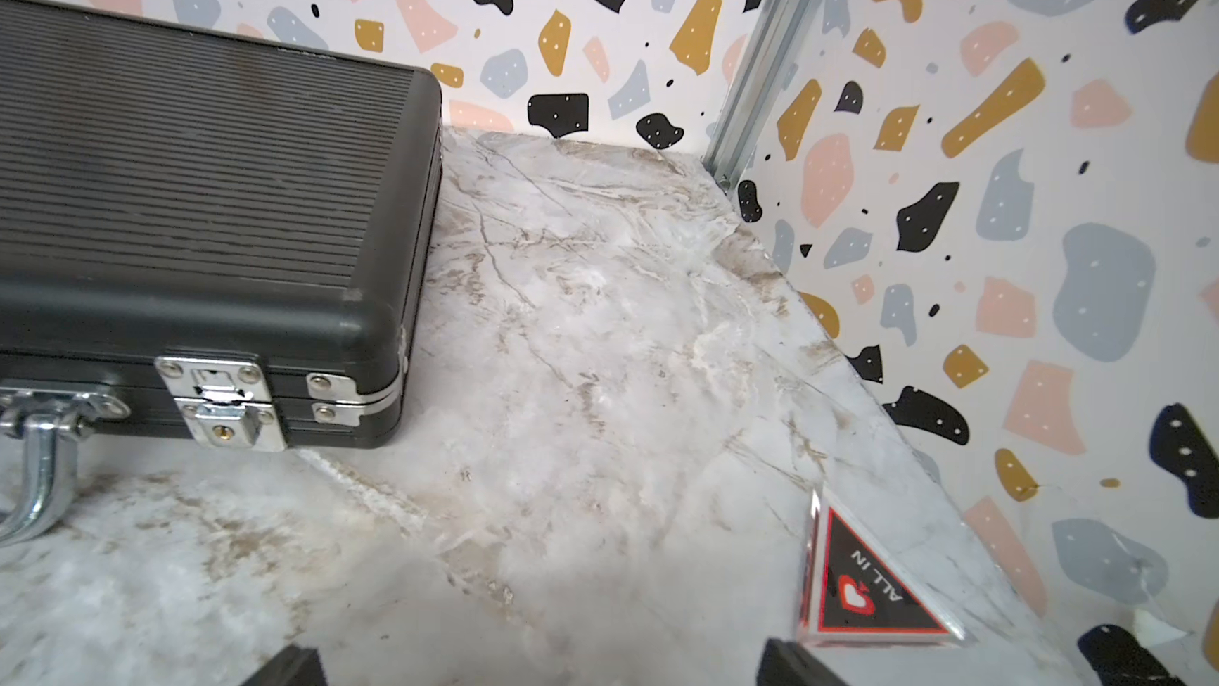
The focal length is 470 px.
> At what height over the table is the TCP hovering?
Roughly 58 mm.
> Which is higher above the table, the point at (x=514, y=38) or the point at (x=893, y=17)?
The point at (x=893, y=17).
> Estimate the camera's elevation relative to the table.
Roughly 162 mm.
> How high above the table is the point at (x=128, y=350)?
Roughly 49 mm.
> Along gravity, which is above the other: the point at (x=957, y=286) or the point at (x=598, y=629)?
The point at (x=957, y=286).
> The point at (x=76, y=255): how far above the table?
Roughly 64 mm.
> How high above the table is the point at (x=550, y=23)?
Roughly 61 mm.
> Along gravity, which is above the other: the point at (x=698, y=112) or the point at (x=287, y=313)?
The point at (x=287, y=313).
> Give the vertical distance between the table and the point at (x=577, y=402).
Roughly 0 mm.
